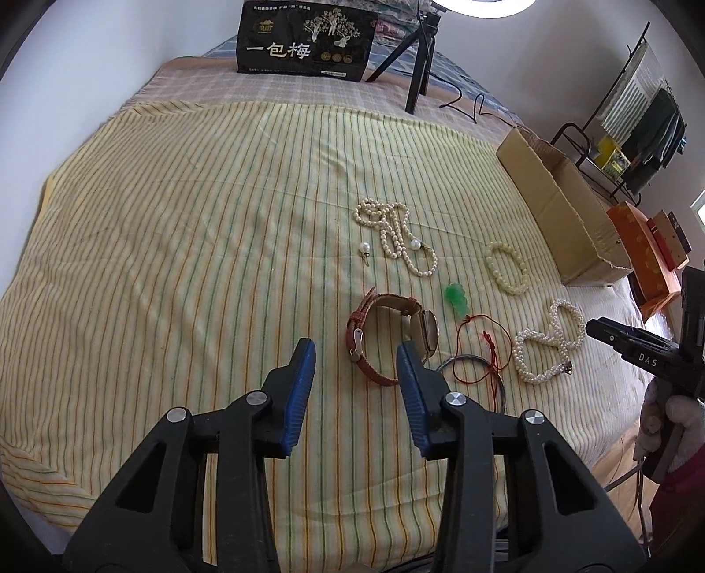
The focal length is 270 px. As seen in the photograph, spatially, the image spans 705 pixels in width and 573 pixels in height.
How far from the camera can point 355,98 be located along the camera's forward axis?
14.05 inches

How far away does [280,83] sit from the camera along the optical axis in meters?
0.342

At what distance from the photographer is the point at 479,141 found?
1.251 feet

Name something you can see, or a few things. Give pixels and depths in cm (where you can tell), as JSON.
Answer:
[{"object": "black printed box", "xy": [306, 39]}, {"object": "cream bead bracelet", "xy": [506, 266]}, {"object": "thin pearl necklace", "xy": [396, 235]}, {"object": "ring-light tripod", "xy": [421, 59]}, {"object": "dark bangle", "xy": [476, 370]}, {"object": "brown-strap watch", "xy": [390, 334], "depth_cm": 18.2}]

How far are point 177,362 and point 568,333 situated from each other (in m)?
0.354

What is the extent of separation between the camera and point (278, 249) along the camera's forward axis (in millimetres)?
190

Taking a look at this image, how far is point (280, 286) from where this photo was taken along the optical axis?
0.176 metres

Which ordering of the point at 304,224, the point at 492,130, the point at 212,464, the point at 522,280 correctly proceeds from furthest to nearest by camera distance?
the point at 492,130 > the point at 522,280 > the point at 304,224 > the point at 212,464

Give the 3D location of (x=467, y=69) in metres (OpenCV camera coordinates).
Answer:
(0.743, -1.360, 1.261)

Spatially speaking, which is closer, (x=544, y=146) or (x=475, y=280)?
(x=475, y=280)

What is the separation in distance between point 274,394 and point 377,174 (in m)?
0.234

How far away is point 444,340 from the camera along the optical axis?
189mm

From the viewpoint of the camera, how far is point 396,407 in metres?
0.157

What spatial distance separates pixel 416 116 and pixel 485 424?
454mm

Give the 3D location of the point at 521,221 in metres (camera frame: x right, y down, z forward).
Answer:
(0.214, -0.073, 0.292)

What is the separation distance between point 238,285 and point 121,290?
0.092 metres

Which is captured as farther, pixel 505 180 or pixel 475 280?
pixel 505 180

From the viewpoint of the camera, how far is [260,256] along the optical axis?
183 millimetres
